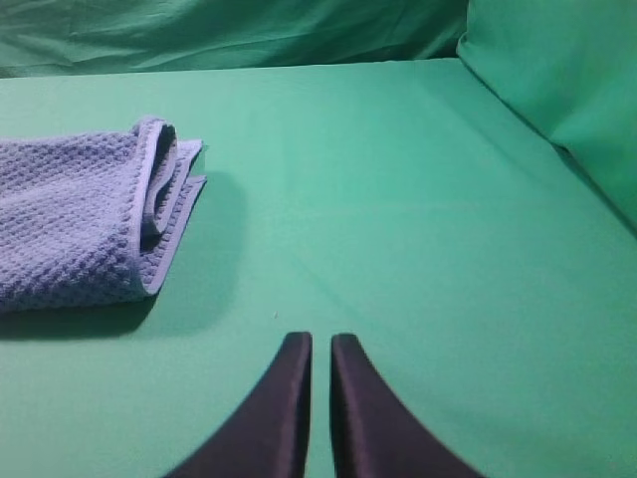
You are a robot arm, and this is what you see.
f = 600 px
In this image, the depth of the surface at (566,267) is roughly 372 millimeters.
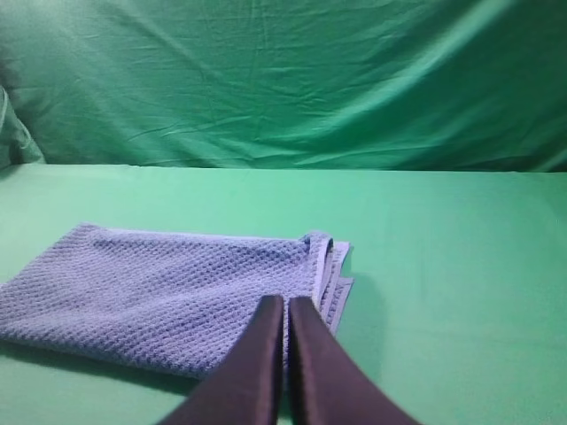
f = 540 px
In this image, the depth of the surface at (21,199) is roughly 941 millimeters.
